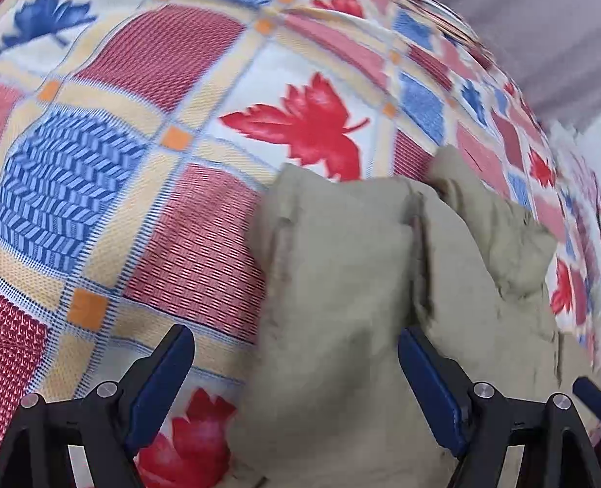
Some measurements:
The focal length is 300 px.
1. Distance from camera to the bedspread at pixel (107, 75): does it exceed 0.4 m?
No
